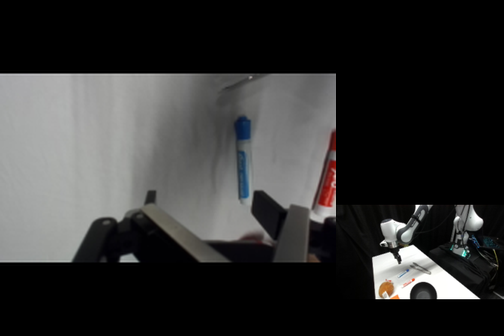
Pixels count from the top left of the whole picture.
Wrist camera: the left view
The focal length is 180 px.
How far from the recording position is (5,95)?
0.253 m

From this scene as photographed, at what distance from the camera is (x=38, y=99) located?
0.828ft

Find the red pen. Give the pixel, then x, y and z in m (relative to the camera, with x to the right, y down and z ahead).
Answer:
(327, 176), at (0.220, 0.008, 0.250)

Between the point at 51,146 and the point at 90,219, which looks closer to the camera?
the point at 51,146

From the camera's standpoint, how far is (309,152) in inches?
9.85

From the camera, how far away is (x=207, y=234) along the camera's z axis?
298 mm

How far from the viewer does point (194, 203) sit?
0.929 ft

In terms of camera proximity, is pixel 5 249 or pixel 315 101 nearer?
pixel 315 101

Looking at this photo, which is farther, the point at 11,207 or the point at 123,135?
the point at 11,207

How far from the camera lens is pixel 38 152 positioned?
274 millimetres

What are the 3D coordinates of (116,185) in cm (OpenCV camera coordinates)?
(-8.2, 2.3, 28.2)

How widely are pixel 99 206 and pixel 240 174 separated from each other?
22.3cm

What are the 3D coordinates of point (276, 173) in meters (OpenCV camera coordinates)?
(0.156, 0.004, 0.261)

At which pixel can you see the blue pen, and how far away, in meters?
[242, 158], 0.248 meters

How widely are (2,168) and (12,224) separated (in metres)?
0.102

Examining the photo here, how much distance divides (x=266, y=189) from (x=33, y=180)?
0.360 m

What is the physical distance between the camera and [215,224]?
29.1 centimetres

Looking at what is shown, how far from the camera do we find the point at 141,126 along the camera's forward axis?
0.835ft

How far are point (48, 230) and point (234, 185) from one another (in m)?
0.320
